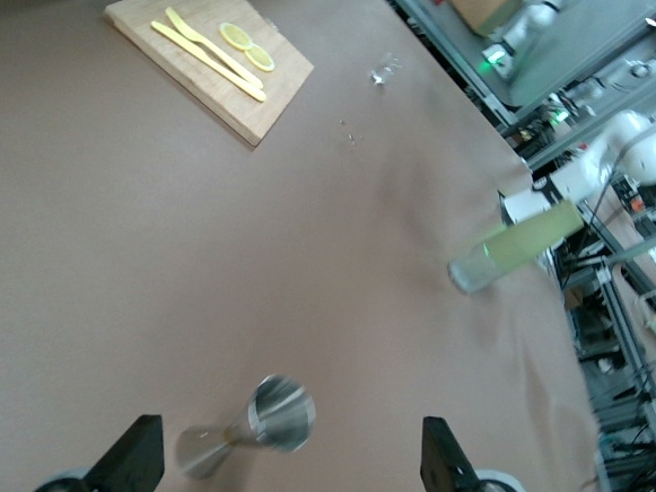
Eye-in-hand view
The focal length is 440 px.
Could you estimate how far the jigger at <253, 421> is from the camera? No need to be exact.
about 28 centimetres

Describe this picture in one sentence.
A robot's wrist camera looks down on a brownish tabletop with a metal jigger, a tall glass of pale green liquid, and a wooden board holding yellow utensils and two citrus slices, with white robot arms in the background.

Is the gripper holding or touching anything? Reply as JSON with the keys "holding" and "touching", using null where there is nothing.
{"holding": null, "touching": null}

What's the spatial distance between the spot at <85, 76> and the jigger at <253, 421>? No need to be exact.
about 41 centimetres

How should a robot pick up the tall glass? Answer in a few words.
Gently around its sides, keeping it upright

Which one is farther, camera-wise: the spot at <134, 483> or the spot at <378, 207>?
the spot at <378, 207>

